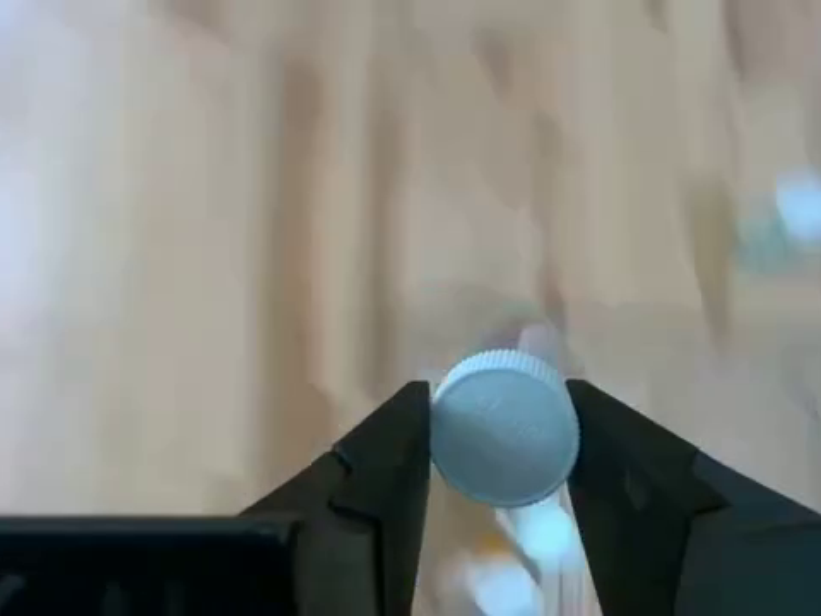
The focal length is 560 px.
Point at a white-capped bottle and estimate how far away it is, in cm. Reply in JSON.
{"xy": [503, 426], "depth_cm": 9.3}
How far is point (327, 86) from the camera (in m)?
0.362
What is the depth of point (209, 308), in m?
0.331
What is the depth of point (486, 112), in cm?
35.7
